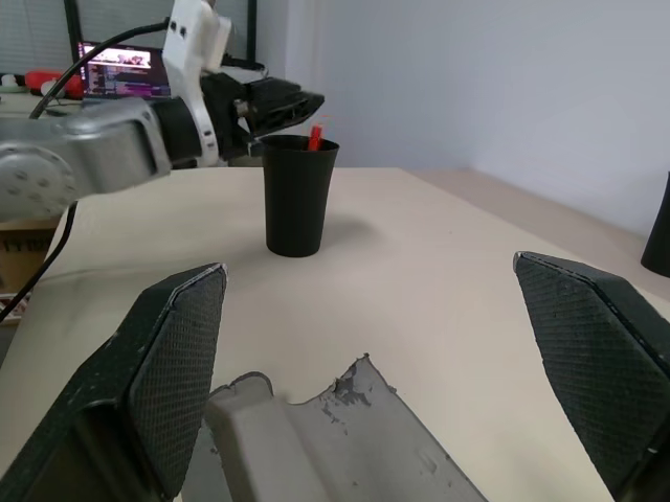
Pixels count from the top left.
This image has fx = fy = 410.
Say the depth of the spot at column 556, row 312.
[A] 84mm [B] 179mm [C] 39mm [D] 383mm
A
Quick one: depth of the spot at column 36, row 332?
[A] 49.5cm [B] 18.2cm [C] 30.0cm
C
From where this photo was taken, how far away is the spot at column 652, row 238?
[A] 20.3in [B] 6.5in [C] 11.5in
A
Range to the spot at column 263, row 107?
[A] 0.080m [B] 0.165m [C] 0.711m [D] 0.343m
D
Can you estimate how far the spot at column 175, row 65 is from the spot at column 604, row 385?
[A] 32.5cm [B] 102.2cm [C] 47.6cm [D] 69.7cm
A
